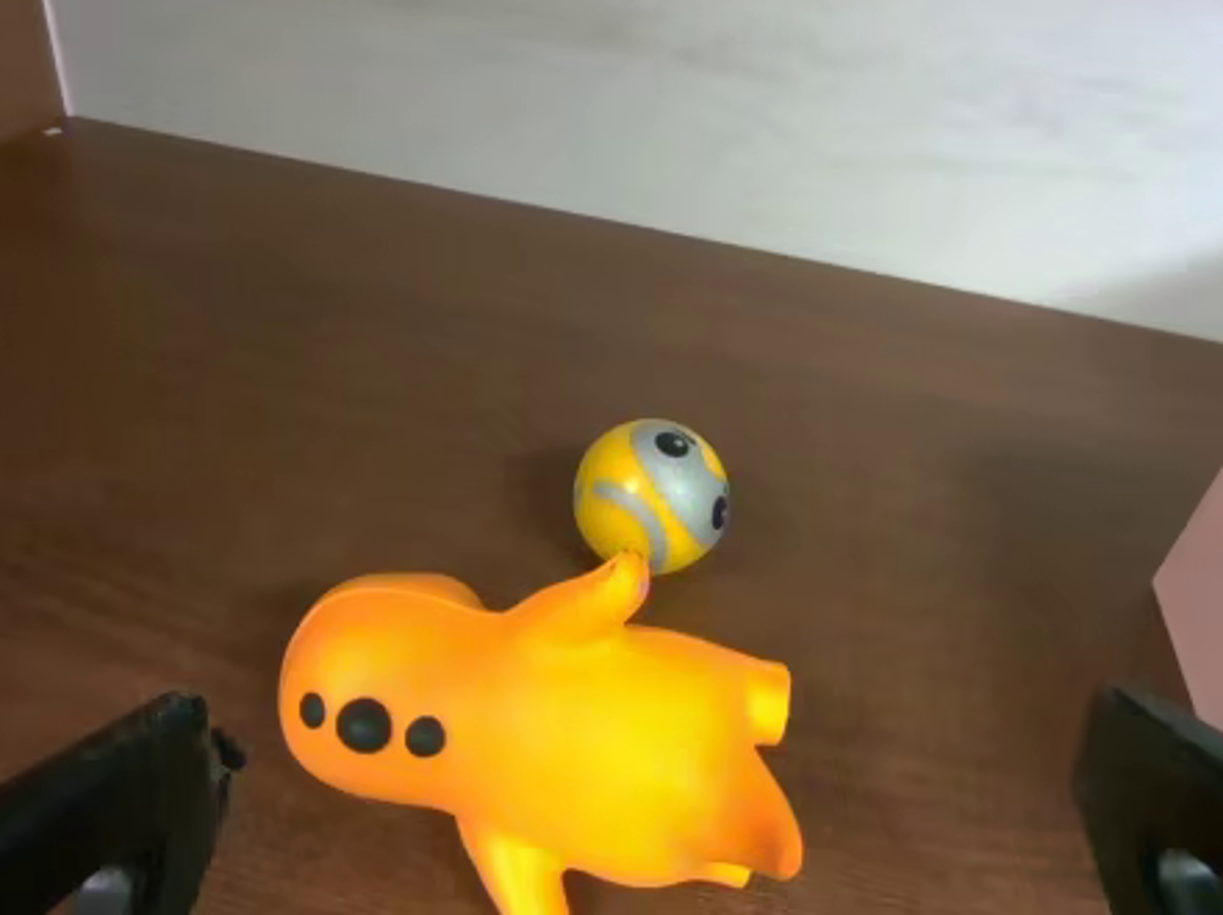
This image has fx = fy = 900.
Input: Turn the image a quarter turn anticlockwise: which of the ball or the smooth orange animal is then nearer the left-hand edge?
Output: the ball
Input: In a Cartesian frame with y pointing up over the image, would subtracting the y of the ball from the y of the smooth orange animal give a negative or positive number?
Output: negative
